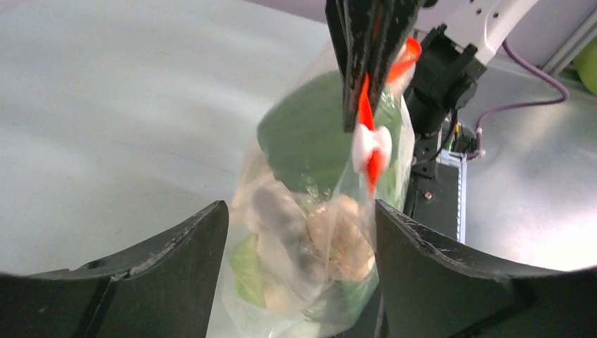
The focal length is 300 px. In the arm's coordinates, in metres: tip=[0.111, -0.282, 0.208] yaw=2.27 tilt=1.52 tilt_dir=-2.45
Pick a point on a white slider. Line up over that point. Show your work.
White slider: pixel (369, 141)
Spot straight below the gripper: (278, 306)
Gap right in the picture ≈ 0.026 m
Gap up in the picture ≈ 0.009 m
Picture right, in the arm's axes = (cos(yaw), sin(yaw)) = (cos(2.27), sin(2.27)) = (-0.644, 0.765)
Picture up, in the arm's axes = (-sin(yaw), cos(yaw)) = (-0.765, -0.644)
Move = gap right × picture right + gap up × picture up = 0.026 × (-0.644, 0.765) + 0.009 × (-0.765, -0.644) = (-0.024, 0.014) m
Goal = tip + move = (0.111, -0.282) + (-0.024, 0.014) = (0.087, -0.268) m
Distance to move = √((-0.024)² + 0.014²) = 0.028 m
Lined up before the move (within 0.02 m)? 0.028 ≥ 0.02, so no
